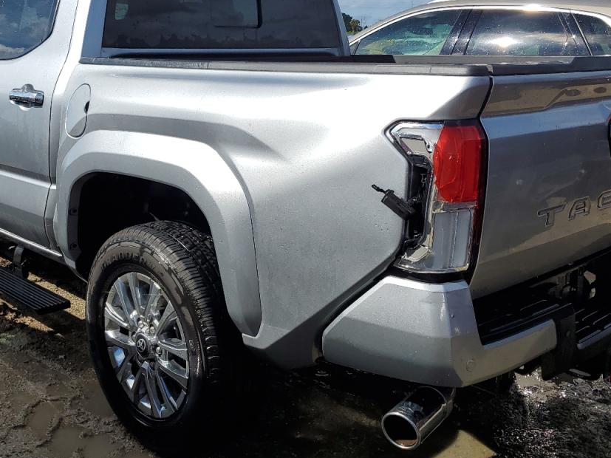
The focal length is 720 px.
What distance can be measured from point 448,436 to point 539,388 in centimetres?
70

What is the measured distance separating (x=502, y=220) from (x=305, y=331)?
0.68m

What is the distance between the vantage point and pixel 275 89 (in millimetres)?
2287

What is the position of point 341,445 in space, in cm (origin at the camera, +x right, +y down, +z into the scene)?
(15, 90, 305)

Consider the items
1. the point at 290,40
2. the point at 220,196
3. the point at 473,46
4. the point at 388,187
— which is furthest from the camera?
the point at 473,46

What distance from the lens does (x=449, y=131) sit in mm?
1931

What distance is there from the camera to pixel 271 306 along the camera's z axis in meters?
2.33

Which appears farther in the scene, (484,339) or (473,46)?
(473,46)

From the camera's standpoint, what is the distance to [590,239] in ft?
8.23

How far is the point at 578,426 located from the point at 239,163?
2003 millimetres

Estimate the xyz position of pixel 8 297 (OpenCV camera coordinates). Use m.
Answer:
(-1.42, 0.33, 3.40)

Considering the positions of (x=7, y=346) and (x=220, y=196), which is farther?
(x=7, y=346)

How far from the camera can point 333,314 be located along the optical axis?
220cm

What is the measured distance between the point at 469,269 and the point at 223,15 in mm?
2195

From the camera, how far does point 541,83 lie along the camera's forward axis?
6.91 ft

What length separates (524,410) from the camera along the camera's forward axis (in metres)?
3.40

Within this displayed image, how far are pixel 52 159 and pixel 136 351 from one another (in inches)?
37.9

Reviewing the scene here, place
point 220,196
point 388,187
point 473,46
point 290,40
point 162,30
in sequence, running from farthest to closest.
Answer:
point 473,46
point 290,40
point 162,30
point 220,196
point 388,187

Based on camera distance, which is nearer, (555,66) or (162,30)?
(555,66)

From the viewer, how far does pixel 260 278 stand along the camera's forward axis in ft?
7.67

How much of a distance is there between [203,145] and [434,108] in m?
0.88

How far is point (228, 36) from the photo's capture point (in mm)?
3696

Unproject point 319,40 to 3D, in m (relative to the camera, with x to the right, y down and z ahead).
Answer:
(0.08, -1.09, 4.19)
